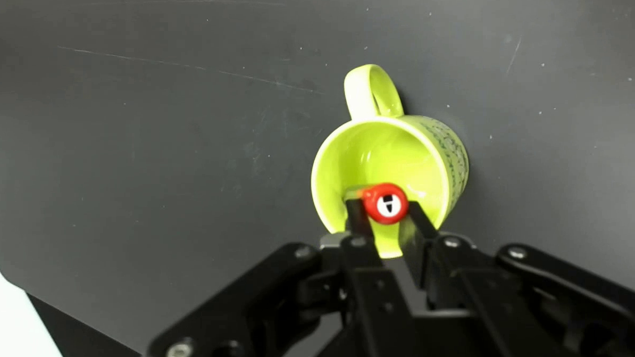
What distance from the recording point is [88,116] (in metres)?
0.500

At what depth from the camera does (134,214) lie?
491mm

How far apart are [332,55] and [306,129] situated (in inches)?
2.68

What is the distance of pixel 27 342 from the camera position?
871 mm

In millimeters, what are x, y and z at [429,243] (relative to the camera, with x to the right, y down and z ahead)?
(39, 22, 134)

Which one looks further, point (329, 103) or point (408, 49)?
point (329, 103)

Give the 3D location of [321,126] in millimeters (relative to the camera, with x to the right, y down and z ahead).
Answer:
(4, -46, 349)

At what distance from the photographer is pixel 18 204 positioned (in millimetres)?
620

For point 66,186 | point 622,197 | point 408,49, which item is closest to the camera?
point 622,197

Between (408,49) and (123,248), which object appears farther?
(123,248)

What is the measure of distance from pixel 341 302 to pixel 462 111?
21.6 centimetres

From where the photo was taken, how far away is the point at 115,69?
46.2cm

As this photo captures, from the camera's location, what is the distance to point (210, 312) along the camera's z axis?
0.093m

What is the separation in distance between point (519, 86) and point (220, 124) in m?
0.272

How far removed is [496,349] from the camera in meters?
0.079

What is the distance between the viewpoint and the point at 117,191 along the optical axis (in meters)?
0.499

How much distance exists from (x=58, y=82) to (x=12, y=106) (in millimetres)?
128

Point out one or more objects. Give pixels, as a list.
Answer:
- cup (398, 153)
